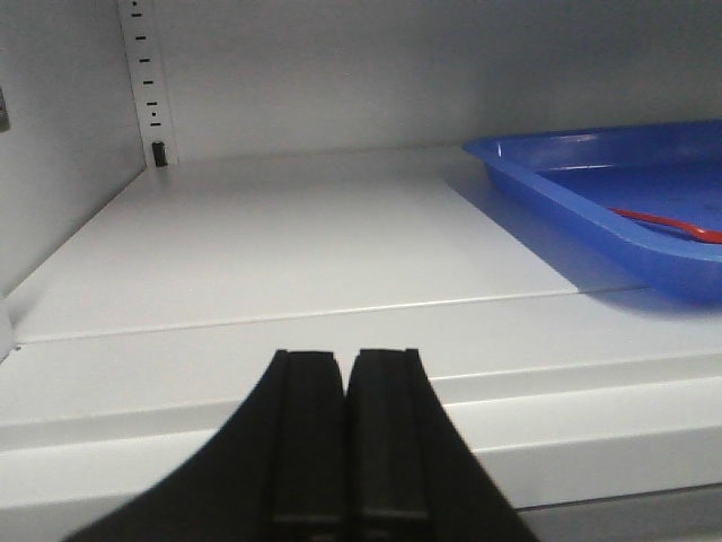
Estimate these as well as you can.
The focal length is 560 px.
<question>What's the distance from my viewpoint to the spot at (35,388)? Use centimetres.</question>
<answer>19.5 centimetres from the camera.</answer>
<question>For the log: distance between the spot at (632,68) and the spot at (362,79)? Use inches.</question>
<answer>Close to 11.1 inches.</answer>
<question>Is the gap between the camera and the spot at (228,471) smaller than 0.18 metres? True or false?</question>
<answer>true</answer>
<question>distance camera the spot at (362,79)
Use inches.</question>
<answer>I'd say 21.7 inches.</answer>
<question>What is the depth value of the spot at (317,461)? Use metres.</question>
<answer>I'd say 0.080 metres.</answer>
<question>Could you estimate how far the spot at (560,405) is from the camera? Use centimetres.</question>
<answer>It's about 17.6 centimetres away.</answer>
